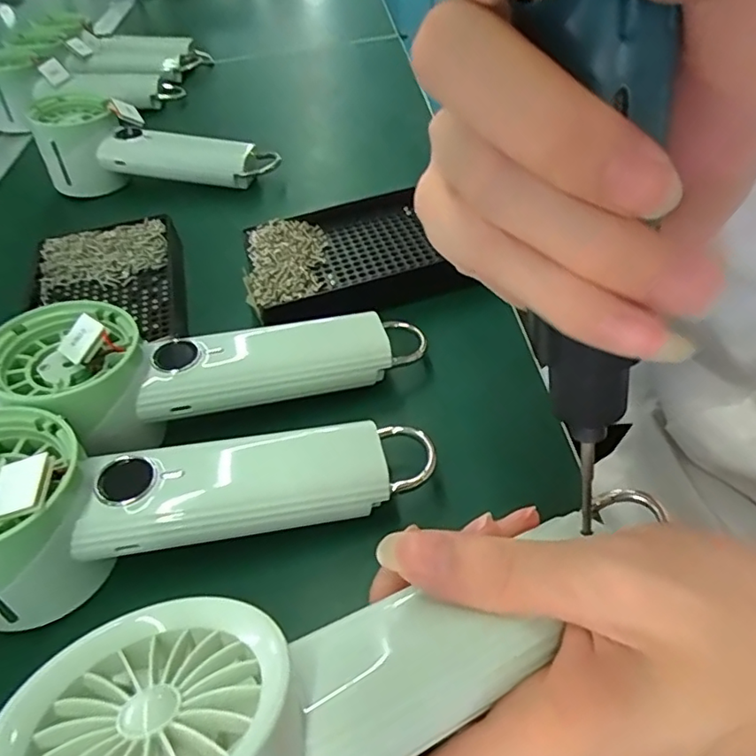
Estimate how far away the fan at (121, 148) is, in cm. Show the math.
Opposite edges: (41, 157), (280, 157)
Actual span ≈ 19.4 cm
Apparent span = 280 - 41 = 239 px
Focal length ≈ 570 px
Distance from the camera = focal length × actual span / apparent span = 570 × 19.4 / 239 = 46.3 cm
